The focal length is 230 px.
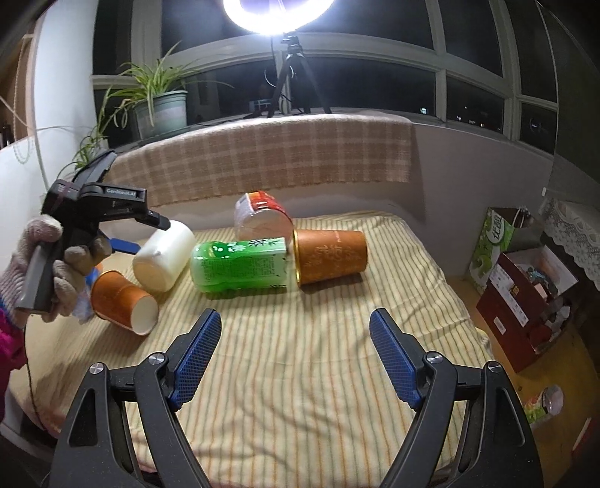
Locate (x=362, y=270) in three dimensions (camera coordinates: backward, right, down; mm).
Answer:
(-267, 79, 24)

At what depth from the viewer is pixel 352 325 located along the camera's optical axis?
22.4 cm

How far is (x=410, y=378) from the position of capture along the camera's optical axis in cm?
6.5

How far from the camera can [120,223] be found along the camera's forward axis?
0.431 m

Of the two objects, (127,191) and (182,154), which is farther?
(182,154)

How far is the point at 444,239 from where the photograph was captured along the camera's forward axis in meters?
0.508

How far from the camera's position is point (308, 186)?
1.371 feet

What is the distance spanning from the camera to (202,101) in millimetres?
921

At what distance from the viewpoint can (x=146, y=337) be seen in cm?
22.1

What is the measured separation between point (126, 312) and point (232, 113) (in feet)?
3.583

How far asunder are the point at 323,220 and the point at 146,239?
0.378 meters

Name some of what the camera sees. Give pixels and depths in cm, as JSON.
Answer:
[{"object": "plaid blanket", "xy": [270, 158], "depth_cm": 38.0}]

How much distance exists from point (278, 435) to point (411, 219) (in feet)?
1.588

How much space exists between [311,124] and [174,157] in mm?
255

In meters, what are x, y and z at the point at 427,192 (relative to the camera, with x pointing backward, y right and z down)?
(-0.436, 0.287, -0.125)

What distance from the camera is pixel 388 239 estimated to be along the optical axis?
0.343 metres

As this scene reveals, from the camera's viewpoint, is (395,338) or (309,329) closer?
(395,338)

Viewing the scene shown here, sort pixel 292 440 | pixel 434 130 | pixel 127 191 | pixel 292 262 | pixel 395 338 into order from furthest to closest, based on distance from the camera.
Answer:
pixel 434 130, pixel 292 262, pixel 127 191, pixel 292 440, pixel 395 338
